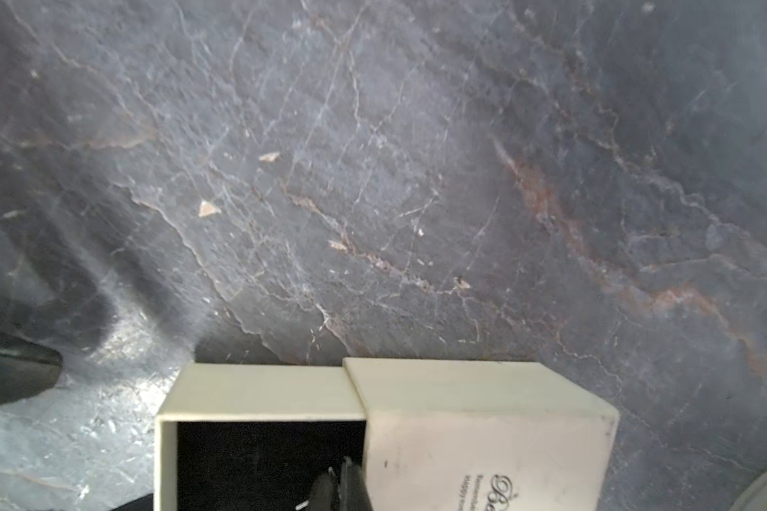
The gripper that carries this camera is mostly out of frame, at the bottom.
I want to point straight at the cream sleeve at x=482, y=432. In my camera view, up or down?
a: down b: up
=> b
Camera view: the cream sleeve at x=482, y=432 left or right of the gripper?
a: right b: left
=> a
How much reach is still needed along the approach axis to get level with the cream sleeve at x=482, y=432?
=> 0.4 in
